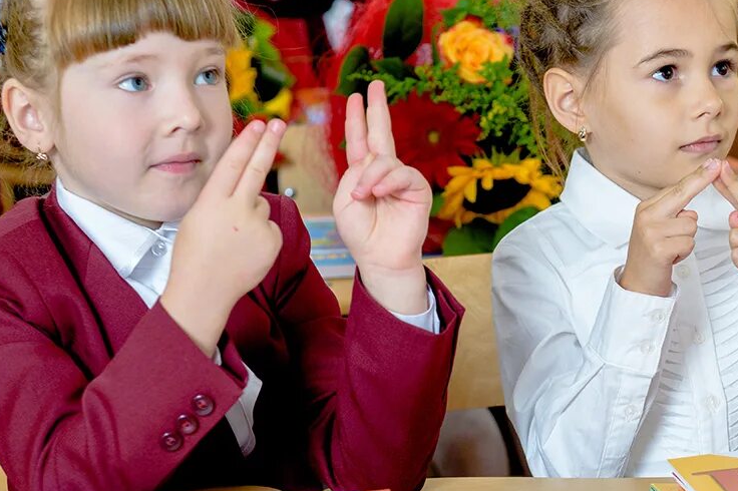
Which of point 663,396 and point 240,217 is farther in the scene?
point 663,396

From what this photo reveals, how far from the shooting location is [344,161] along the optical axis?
2.08m

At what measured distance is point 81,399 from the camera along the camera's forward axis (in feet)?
3.79

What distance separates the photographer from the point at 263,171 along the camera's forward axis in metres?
1.09

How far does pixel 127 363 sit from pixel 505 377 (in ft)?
1.89

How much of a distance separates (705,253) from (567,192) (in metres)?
0.17

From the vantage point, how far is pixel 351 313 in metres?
1.20

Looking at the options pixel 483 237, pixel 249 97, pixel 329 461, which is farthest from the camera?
pixel 249 97

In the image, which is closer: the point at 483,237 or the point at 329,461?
the point at 329,461

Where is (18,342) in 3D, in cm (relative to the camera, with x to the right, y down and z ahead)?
(-30, 8, 121)

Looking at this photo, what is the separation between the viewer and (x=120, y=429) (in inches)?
43.0

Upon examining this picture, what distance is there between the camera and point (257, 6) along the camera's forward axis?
342 centimetres

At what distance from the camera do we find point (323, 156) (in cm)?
223

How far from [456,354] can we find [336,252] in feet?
1.80

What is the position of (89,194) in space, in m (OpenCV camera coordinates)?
(-0.27, -0.05, 1.32)

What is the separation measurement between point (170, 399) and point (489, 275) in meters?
0.67

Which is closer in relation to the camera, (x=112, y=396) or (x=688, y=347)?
(x=112, y=396)

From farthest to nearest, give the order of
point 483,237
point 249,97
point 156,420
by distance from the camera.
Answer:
point 249,97
point 483,237
point 156,420

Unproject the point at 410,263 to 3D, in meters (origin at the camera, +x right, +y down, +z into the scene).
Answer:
(0.04, 0.01, 1.17)

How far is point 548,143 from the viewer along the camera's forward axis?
1.82 meters

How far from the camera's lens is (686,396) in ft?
4.82

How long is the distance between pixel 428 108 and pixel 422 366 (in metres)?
0.84

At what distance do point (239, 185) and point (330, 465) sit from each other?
0.33 m
